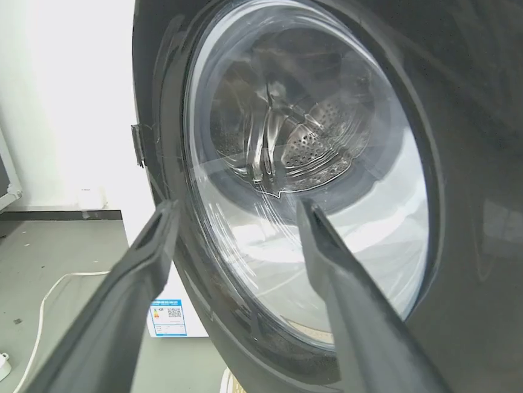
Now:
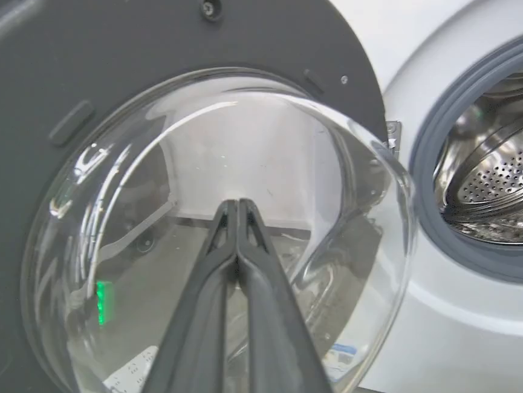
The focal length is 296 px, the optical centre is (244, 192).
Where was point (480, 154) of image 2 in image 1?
[293, 127]
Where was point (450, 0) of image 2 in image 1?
out of view
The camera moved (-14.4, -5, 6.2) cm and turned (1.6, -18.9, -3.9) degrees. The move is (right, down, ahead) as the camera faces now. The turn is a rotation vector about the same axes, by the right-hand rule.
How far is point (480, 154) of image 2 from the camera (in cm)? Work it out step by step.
Match in image 1: (293, 127)
Lens distortion: too large to triangulate
Depth by eye ≈ 66.0 cm
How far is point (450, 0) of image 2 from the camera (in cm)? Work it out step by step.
Match in image 1: out of view, so can't triangulate
Depth by eye ≈ 30.4 cm
